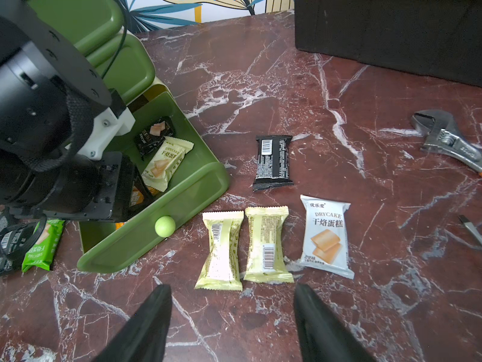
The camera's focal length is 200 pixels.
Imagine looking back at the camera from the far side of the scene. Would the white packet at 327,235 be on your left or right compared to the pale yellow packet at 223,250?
Left
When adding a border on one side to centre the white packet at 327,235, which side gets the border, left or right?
Right
